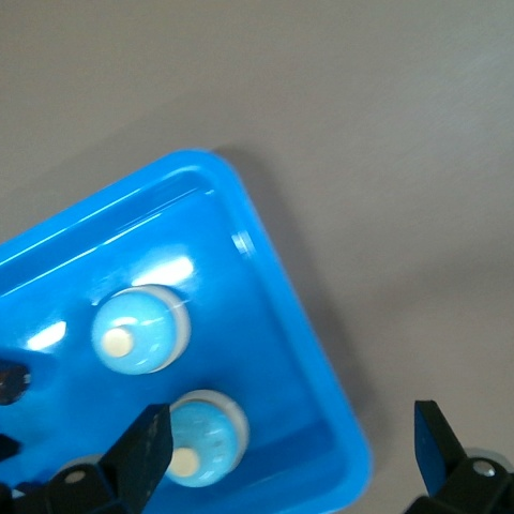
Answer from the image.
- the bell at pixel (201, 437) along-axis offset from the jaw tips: 4.2 inches
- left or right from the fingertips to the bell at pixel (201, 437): left
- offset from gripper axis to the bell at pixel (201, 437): left 2.6 inches; down 2.9 inches
